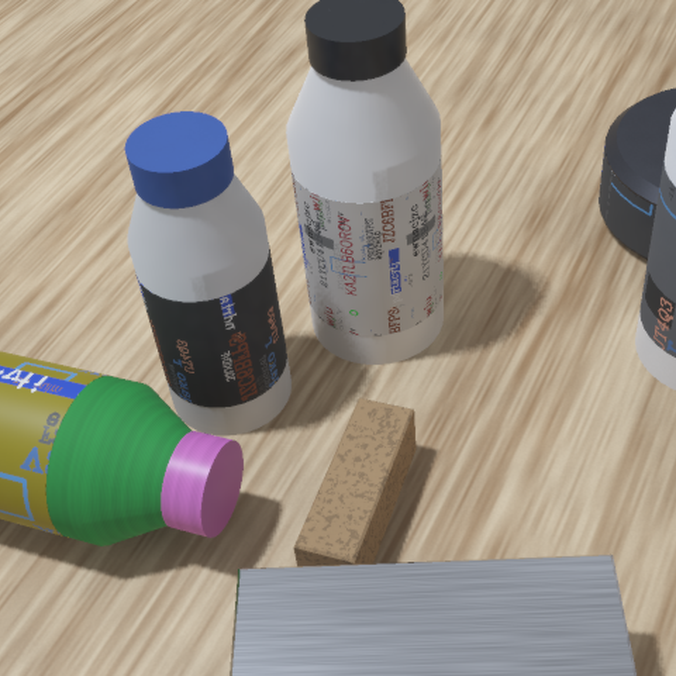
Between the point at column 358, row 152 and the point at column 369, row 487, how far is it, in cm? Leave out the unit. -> 10
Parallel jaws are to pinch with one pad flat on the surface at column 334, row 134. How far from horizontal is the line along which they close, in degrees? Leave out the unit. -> 25
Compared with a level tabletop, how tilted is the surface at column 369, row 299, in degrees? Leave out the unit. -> 90
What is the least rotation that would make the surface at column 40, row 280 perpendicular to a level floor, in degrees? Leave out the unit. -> 90
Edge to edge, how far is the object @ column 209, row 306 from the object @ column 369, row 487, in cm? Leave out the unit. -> 3
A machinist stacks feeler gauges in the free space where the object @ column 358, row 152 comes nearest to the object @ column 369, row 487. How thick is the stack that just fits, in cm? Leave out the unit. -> 3
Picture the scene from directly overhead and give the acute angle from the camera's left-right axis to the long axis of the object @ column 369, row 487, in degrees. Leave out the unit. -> 71
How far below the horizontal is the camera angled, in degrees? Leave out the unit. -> 45
